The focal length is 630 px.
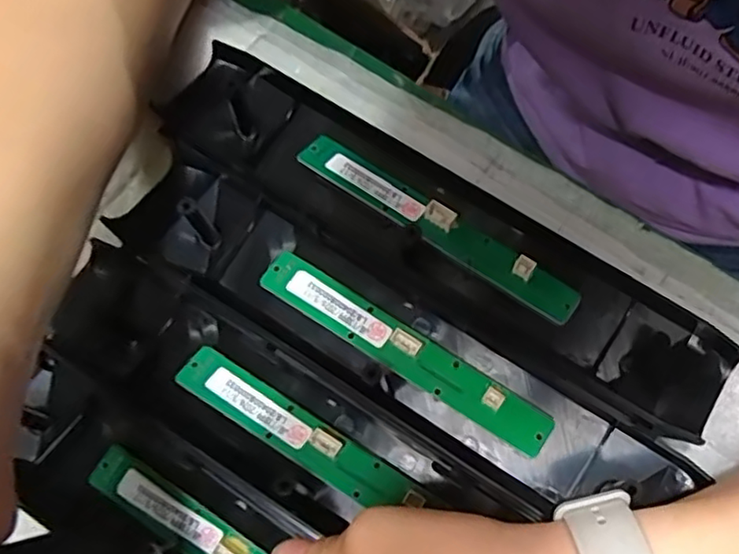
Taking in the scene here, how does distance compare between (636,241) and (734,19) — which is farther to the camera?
(636,241)

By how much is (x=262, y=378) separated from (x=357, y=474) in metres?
0.059

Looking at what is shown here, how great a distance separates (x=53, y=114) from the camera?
0.231 m

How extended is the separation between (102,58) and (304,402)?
15.0cm

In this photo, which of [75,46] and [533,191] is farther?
[533,191]

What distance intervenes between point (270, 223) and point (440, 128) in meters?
0.090

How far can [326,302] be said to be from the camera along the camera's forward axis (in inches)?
10.98

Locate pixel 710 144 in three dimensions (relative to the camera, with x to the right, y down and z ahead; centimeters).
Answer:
(18.1, -7.1, 31.1)

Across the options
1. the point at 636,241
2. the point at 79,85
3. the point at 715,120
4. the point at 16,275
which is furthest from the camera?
the point at 715,120

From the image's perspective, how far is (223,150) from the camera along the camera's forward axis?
0.316 metres

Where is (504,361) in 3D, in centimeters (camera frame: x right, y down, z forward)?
(5.8, 3.6, 26.0)

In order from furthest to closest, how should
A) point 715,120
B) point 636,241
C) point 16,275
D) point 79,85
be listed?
point 715,120, point 636,241, point 79,85, point 16,275

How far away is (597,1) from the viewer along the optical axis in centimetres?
26.0

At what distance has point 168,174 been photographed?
315 millimetres

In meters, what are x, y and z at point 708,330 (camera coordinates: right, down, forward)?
(0.143, 0.022, 0.245)

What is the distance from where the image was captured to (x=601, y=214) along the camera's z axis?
0.903 feet

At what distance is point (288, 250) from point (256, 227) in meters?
0.020

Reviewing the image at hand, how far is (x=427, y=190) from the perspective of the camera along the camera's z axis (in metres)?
0.283

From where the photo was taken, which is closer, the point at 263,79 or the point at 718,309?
the point at 718,309

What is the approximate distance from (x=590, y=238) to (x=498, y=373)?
7.5cm

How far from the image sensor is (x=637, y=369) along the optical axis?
24.8cm

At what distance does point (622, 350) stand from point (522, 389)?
0.045 metres

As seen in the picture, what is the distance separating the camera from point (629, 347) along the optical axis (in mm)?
252
